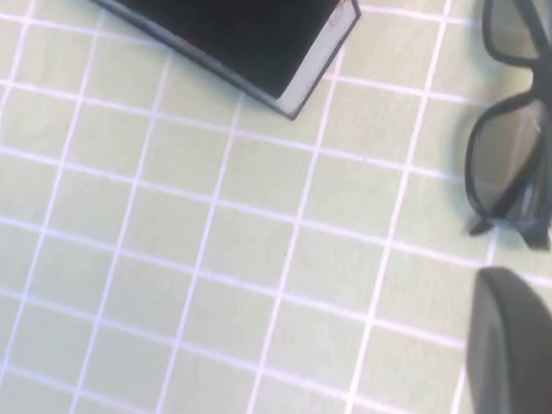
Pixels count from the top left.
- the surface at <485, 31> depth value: 35.4cm
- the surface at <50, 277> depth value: 40.3cm
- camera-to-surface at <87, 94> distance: 41.2cm
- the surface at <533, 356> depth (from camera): 8.3cm
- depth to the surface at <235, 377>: 37.0cm
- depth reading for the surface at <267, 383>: 36.5cm
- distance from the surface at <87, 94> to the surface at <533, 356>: 36.7cm
